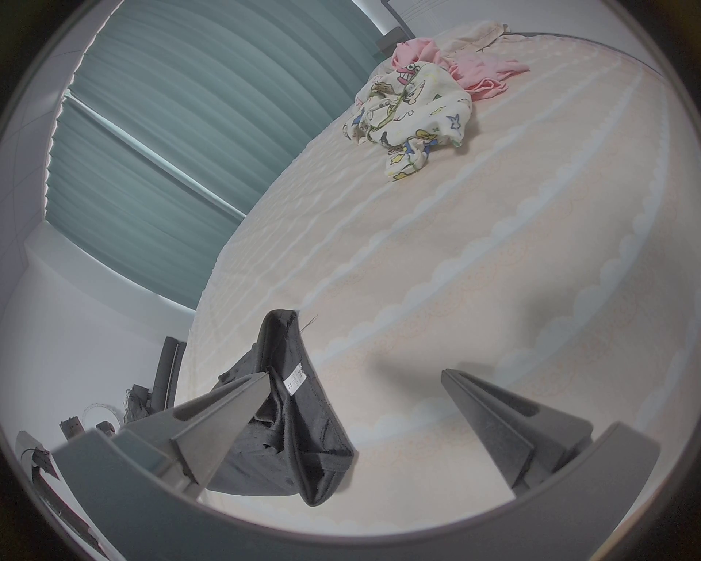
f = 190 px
Input: distance camera point (443, 152)
Output: ~190 millimeters
Input: distance camera point (399, 247)
Output: ~172 millimeters
Input: distance camera point (203, 232)
Output: ~1442 millimeters
